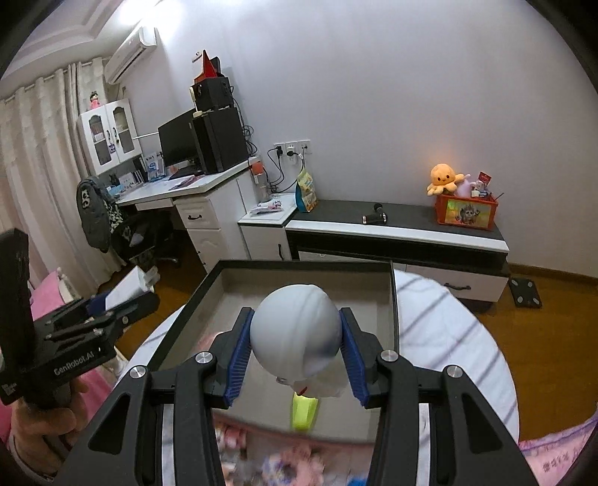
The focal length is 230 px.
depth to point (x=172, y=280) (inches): 67
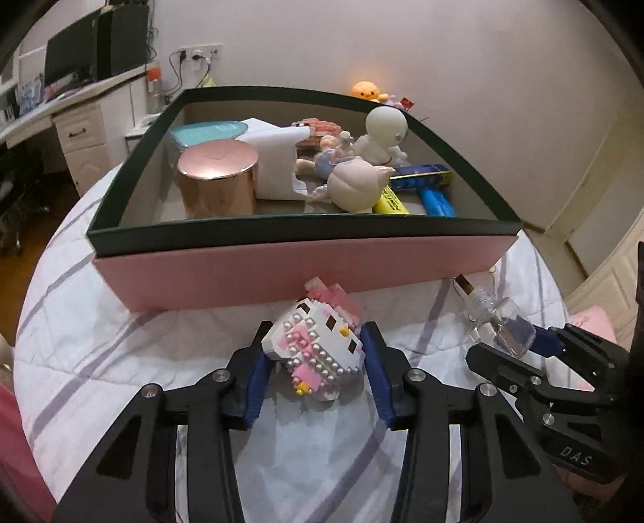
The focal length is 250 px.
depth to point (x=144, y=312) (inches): 4
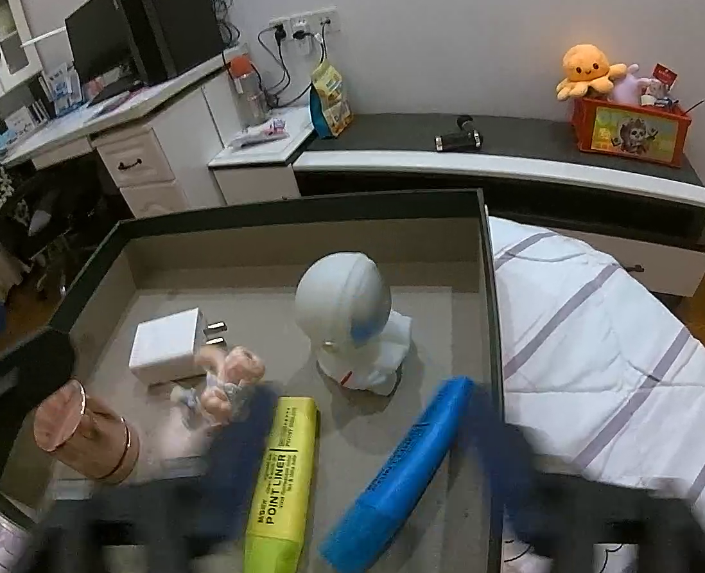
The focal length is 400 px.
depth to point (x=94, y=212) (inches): 62
